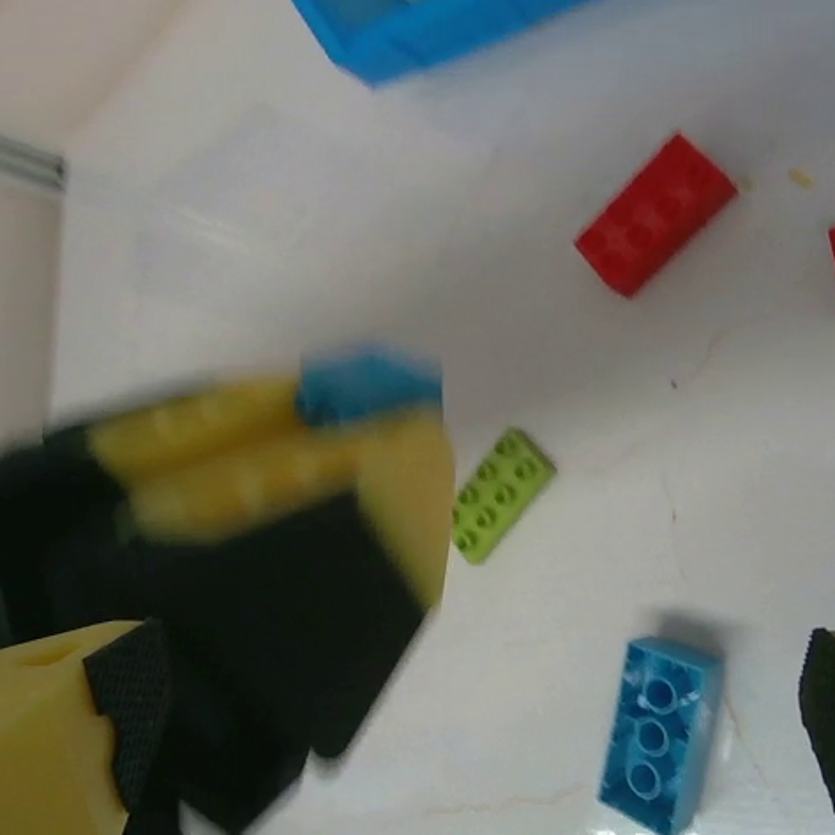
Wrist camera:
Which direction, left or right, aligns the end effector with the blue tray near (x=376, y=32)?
left
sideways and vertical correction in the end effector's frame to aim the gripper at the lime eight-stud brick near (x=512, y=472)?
right: 0.013 metres and down: 0.099 metres
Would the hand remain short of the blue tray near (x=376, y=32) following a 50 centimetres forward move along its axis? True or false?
false
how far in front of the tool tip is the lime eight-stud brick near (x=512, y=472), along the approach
0.209 metres
